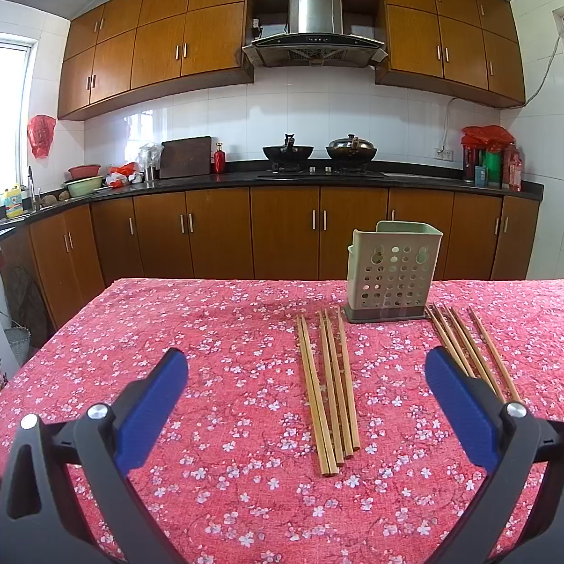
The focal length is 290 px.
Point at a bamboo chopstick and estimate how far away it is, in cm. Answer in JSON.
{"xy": [485, 334], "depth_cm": 37.8}
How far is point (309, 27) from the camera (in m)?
1.34
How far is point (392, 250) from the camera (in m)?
0.39
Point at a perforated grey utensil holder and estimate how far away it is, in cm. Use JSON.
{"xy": [393, 260], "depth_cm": 39.6}
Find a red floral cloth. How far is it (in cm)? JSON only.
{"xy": [230, 480], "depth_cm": 18.8}
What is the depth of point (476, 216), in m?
1.55
